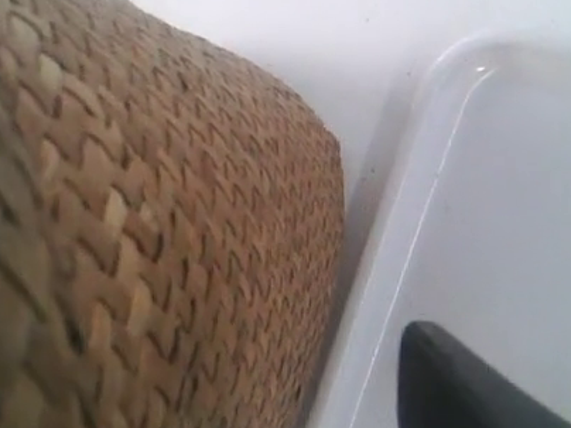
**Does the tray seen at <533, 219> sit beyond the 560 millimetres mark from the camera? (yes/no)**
no

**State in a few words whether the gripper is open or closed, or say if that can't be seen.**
Can't tell from this view

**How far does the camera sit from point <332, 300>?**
approximately 290 millimetres

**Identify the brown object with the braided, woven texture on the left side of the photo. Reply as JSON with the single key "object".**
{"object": "woven basket"}

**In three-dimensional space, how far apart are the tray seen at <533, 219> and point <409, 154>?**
approximately 51 millimetres

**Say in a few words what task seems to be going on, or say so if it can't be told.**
Unclear; perhaps moving something between containers

